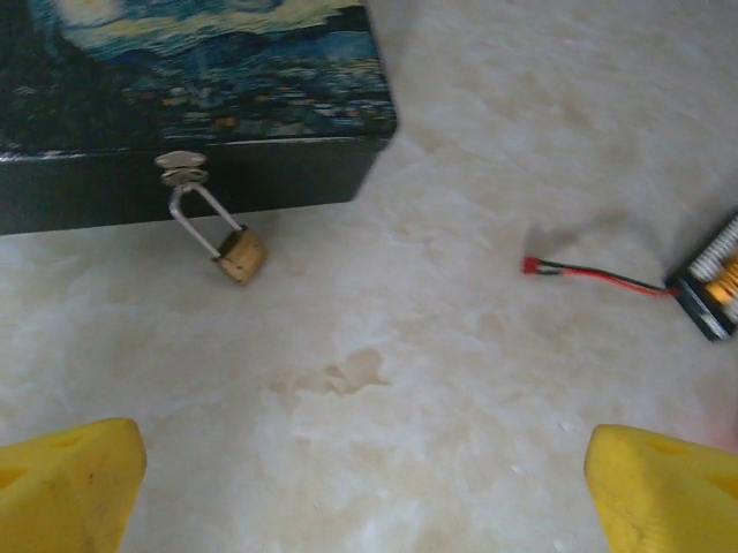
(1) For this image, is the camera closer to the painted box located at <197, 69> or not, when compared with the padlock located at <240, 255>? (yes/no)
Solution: yes
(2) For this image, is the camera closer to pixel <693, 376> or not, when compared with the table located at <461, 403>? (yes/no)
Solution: no
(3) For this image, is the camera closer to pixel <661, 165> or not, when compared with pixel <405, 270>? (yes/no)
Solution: no
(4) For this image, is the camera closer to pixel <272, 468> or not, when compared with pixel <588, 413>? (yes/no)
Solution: yes
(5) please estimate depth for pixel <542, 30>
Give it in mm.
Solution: 453 millimetres
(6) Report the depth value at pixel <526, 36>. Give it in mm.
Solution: 444 millimetres
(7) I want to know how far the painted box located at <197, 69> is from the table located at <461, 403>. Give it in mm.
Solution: 262 millimetres
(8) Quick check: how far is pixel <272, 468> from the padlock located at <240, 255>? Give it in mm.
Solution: 130 millimetres
